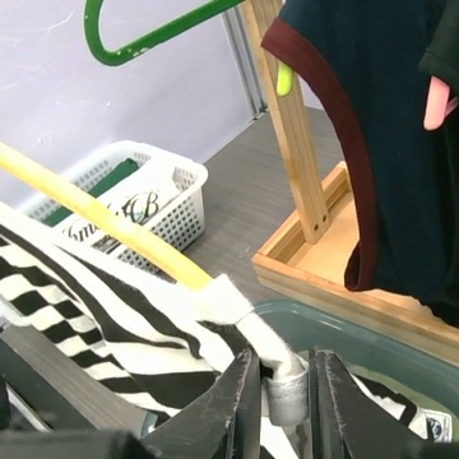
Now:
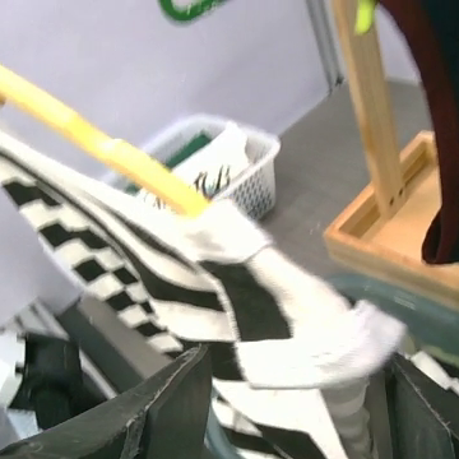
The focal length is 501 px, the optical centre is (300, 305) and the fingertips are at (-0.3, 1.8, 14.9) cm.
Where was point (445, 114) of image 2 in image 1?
[359, 161]
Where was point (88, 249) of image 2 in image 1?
[29, 285]
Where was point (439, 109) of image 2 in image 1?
[353, 156]
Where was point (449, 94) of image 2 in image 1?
[361, 144]
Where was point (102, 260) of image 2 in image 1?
[43, 295]
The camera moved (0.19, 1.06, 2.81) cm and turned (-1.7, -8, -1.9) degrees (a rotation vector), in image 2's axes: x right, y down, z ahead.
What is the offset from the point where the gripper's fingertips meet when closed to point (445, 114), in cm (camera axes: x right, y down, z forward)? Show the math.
Same point in image 1: (359, 161)
Lens distortion: small
With the camera's turn undone = (359, 161) rotated by (1.7, 8, 1.9) degrees = (438, 144)
Shift in y = 144 - 114 = 30 px
Pixels from centre = 144 - 305 = -161 px
Depth = (focal length · move down - pixels from centre · move ahead) / shift = (501 · 1.06 - (-161) · 2.81) / 30 = (531.06 - (-452.41)) / 30 = 983.47 / 30 = 32.8 cm
Right of the camera = (x - centre x) · depth / focal length = (445 - 300) · 32.8 / 501 = 9.5 cm
Down from the camera = (y - centre y) · depth / focal length = (114 - 305) · 32.8 / 501 = -12.5 cm
From the fingertips = (right, down, depth) - fingertips = (9.5, -12.5, 32.8) - (-0.3, 1.8, 14.9) = (9.8, -14.3, 17.9) cm
Would closing now pinch that exact spot? no
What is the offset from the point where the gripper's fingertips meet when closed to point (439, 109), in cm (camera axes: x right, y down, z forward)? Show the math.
Same point in image 1: (353, 156)
Lens distortion: small
With the camera's turn undone = (353, 156) rotated by (1.7, 8, 1.9) degrees = (432, 139)
Shift in y = 139 - 109 = 30 px
Pixels from centre = 139 - 305 = -166 px
Depth = (focal length · move down - pixels from centre · move ahead) / shift = (501 · 1.06 - (-166) · 2.81) / 30 = (531.06 - (-466.46)) / 30 = 997.52 / 30 = 33.3 cm
Right of the camera = (x - centre x) · depth / focal length = (439 - 300) · 33.3 / 501 = 9.2 cm
Down from the camera = (y - centre y) · depth / focal length = (109 - 305) · 33.3 / 501 = -13.0 cm
From the fingertips = (right, down, depth) - fingertips = (9.2, -13.0, 33.3) - (-0.3, 1.8, 14.9) = (9.5, -14.8, 18.4) cm
Would closing now pinch that exact spot? no
